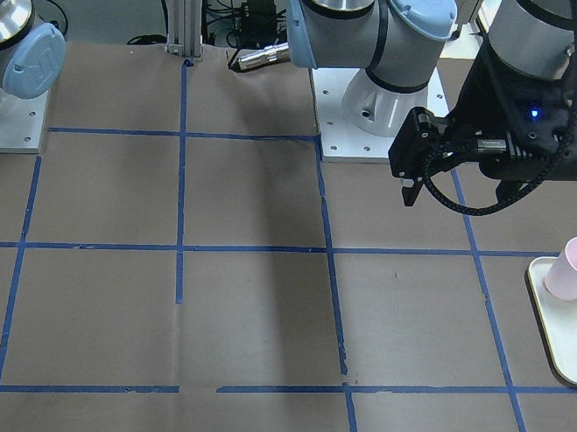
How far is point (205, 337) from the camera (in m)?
0.90
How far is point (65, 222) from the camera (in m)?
0.99
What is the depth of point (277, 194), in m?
1.03
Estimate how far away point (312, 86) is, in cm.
115.6
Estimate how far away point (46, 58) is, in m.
0.90
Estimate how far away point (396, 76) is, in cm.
100.3
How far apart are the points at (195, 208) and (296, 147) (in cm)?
22.9
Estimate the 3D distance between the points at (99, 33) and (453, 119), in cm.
205.9
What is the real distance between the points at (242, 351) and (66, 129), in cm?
52.9
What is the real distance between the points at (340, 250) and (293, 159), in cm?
20.3
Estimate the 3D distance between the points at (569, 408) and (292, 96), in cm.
71.1
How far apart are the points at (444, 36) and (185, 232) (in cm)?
50.6
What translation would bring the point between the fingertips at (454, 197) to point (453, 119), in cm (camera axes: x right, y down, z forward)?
-3.3, -4.9, -8.7
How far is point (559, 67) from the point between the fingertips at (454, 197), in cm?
18.2
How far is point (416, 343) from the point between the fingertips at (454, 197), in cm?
36.6
